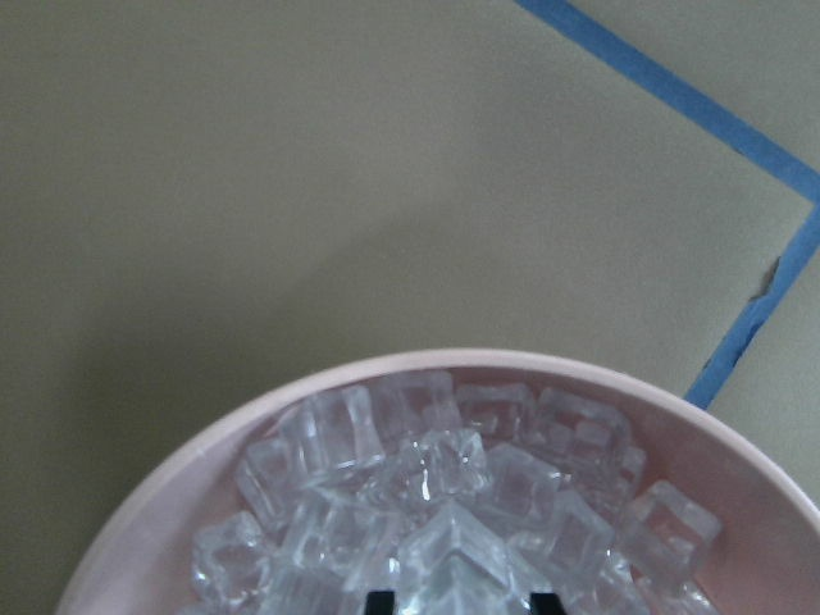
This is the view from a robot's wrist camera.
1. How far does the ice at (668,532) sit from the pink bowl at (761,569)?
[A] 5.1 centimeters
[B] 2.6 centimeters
[B]
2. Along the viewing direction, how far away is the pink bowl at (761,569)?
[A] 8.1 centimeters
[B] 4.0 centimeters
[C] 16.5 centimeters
[C]
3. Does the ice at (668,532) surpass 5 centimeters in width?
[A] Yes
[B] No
[B]
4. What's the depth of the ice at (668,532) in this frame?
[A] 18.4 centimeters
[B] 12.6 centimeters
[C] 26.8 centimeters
[A]
